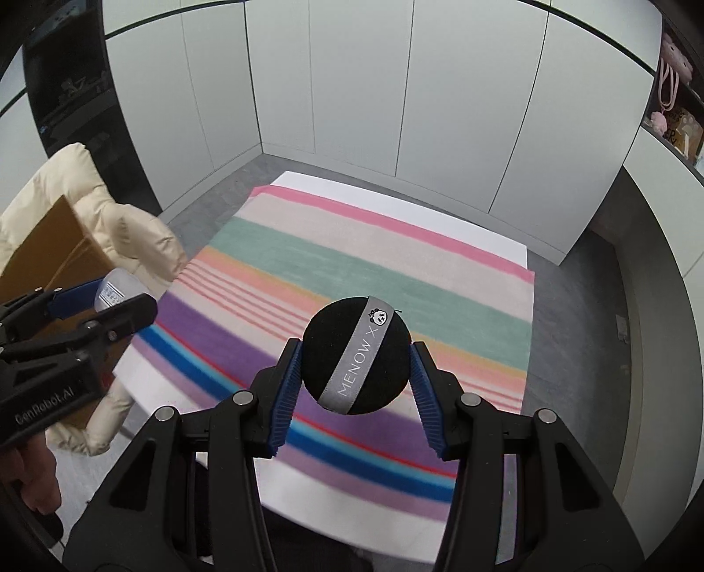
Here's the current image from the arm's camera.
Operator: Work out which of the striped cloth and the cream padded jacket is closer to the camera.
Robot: striped cloth
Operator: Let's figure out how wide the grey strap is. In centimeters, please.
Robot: 1.2
